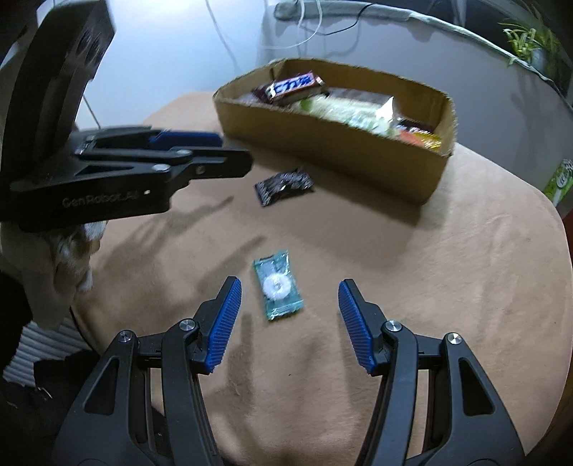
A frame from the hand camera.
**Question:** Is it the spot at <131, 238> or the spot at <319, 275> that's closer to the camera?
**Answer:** spot at <319, 275>

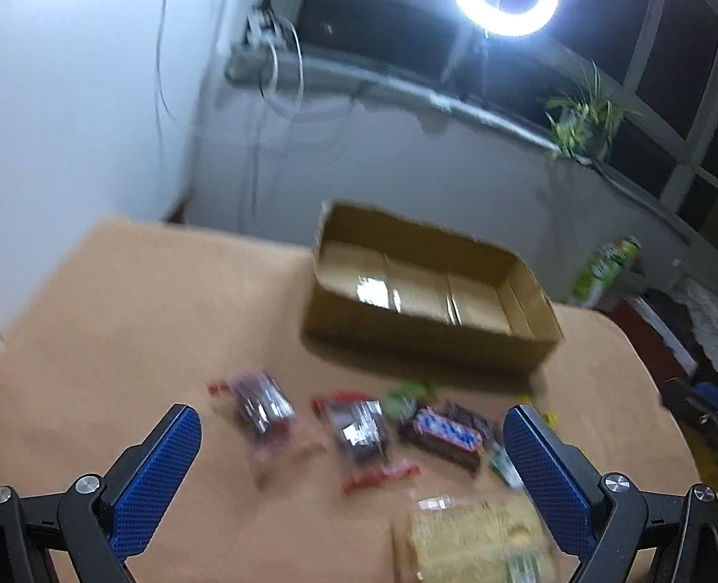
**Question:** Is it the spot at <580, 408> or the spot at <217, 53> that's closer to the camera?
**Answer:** spot at <580, 408>

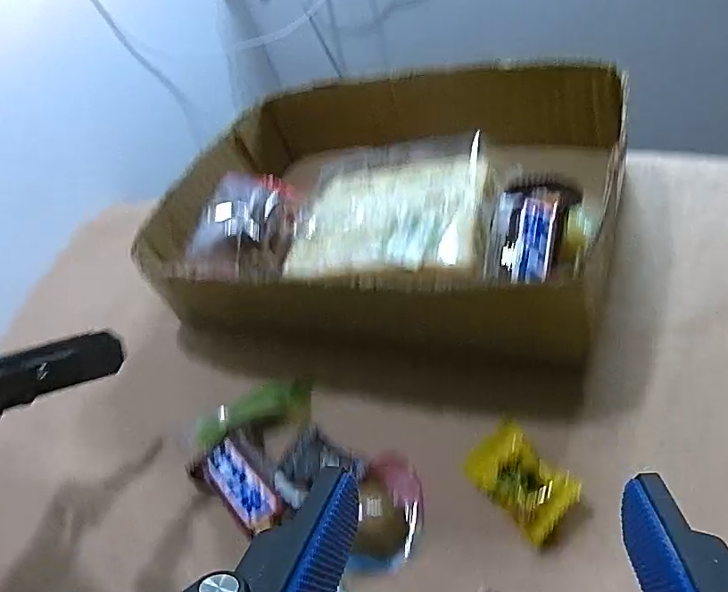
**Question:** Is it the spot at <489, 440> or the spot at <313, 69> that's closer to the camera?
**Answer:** spot at <489, 440>

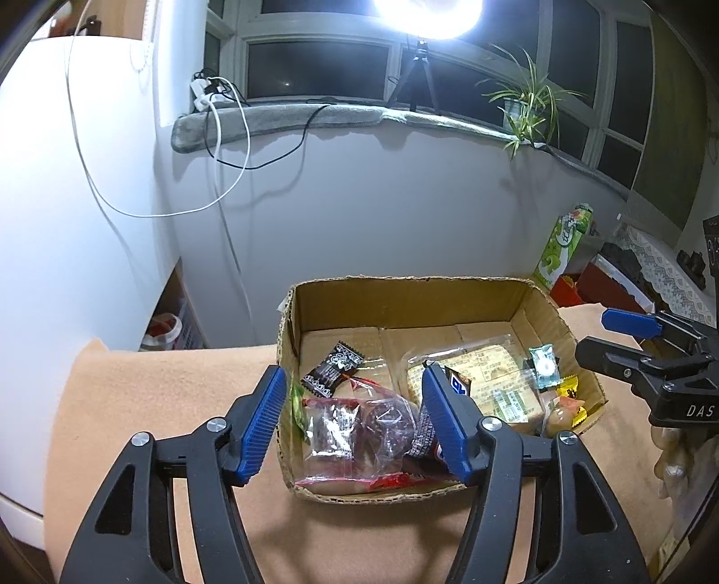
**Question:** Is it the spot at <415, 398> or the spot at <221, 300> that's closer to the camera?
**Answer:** spot at <415, 398>

